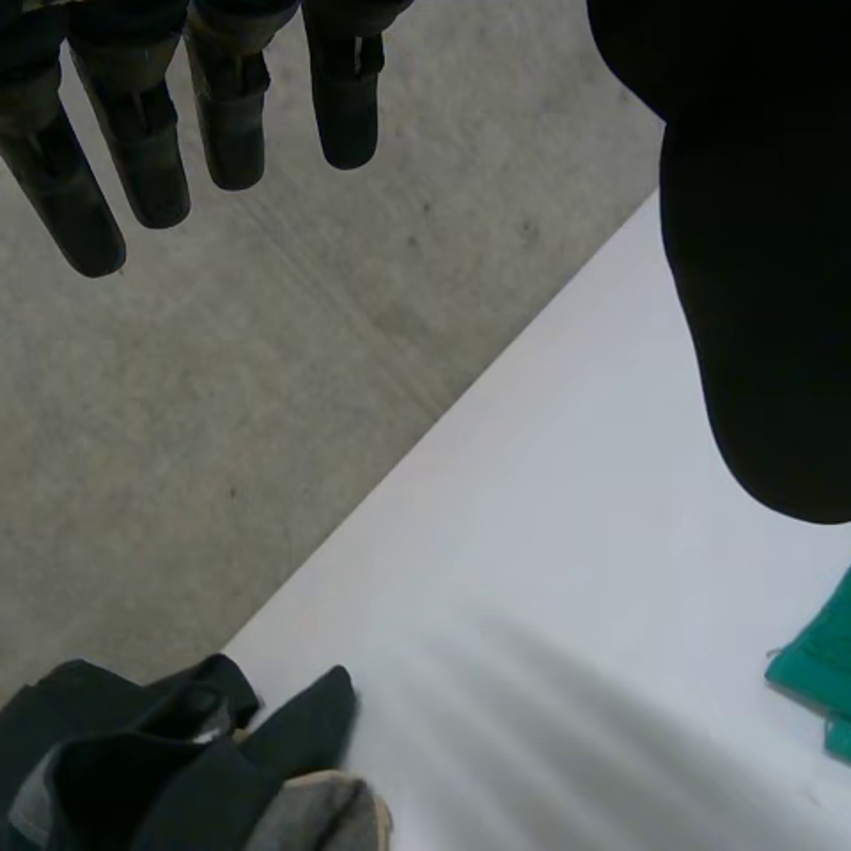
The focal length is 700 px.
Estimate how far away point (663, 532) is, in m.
0.35
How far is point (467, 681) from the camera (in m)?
0.37
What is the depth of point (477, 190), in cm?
73.5
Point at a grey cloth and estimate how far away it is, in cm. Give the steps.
Position in the image: (325, 811)
Edge pixels: (265, 811), (387, 811)
Apparent size = 387 - 265 = 122 px
True size ≈ 5.7 cm
Depth = focal length × true size / apparent size = 700 × 5.7 / 122 = 32.7 cm
